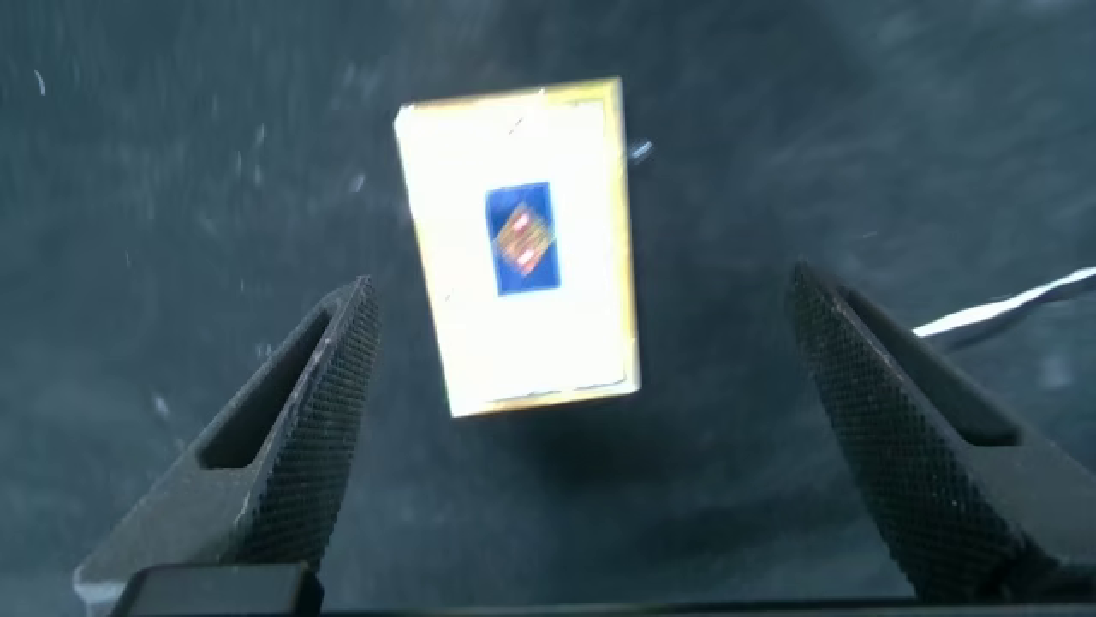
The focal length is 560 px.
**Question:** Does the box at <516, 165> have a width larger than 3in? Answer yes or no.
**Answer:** No.

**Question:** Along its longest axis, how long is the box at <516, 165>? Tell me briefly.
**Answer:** around 3.8in

